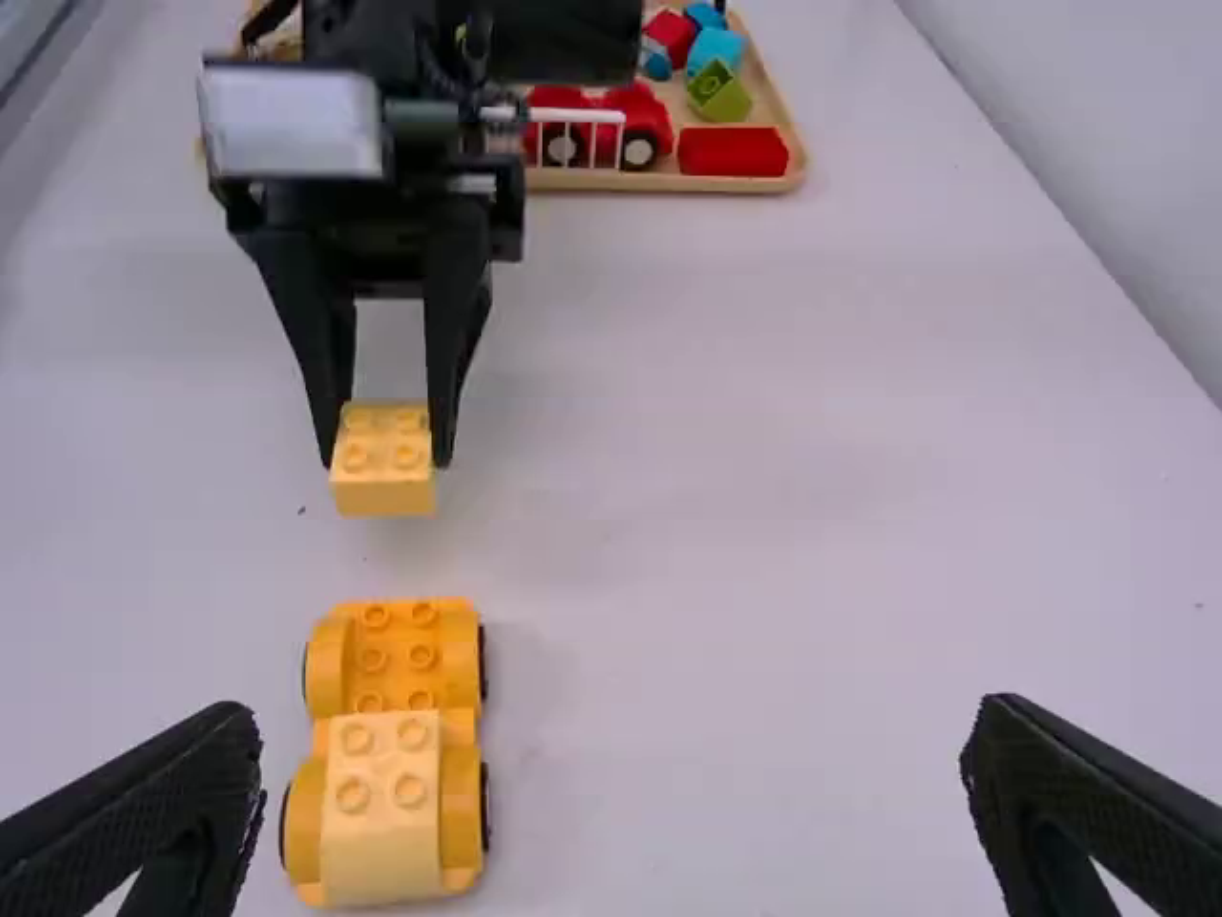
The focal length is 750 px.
How long is the red block near (736, 155) in reality, in centimeters? Format: JSON
Answer:
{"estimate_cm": 7.0}
Judging from the image, how far is the red block near (736, 155) from the green block near (720, 92), in centimeters? Format: JSON
Answer:
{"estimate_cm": 7.6}
